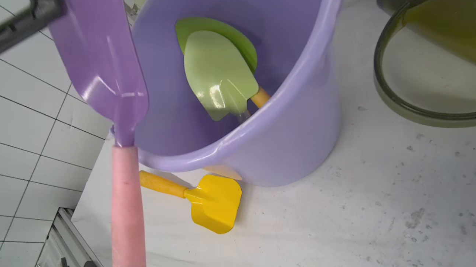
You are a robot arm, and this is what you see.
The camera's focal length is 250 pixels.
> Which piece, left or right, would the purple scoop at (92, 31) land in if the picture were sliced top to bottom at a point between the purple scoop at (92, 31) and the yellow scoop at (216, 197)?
Left
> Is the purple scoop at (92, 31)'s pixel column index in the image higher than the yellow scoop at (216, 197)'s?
No
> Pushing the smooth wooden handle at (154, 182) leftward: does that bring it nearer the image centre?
No
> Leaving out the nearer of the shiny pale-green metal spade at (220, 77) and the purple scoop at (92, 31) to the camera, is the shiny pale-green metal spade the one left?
Yes
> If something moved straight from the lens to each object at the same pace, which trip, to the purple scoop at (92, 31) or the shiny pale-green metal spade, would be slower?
The shiny pale-green metal spade
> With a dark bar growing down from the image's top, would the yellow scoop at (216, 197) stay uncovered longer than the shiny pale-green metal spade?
Yes
